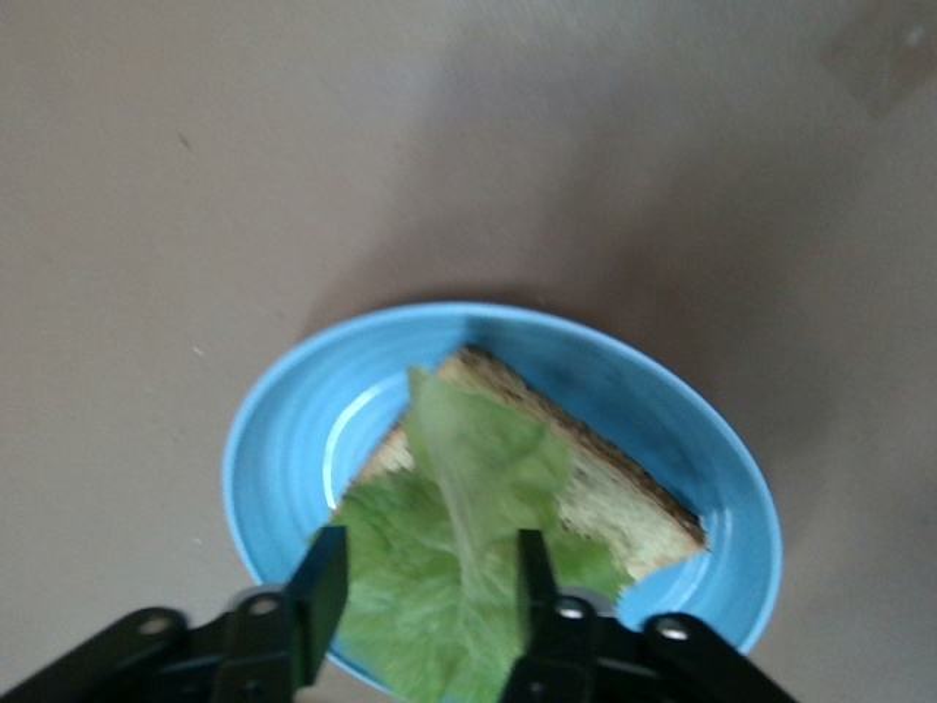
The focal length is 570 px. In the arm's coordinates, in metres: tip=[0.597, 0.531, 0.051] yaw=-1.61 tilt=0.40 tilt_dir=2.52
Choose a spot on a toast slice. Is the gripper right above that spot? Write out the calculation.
Toast slice: at (615, 498)
Going straight down, the gripper lands at: (450, 517)
Offset right in the picture ≈ 0.052 m
Offset up in the picture ≈ -0.004 m
Picture right, in the arm's axes = (cos(yaw), sin(yaw)) = (cos(-1.61), sin(-1.61)) = (-0.039, -0.999)
Picture up, in the arm's axes = (-sin(yaw), cos(yaw)) = (0.999, -0.039)
Move = offset right * picture right + offset up * picture up = 0.052 * (-0.039, -0.999) + (-0.004) * (0.999, -0.039) = (-0.006, -0.052) m
Target = tip + move = (0.597, 0.531) + (-0.006, -0.052) = (0.591, 0.479) m
Distance to move = sqrt((-0.006)^2 + (-0.052)^2) = 0.052 m
Lined up (within 0.02 m)? 0.052 >= 0.02, so no
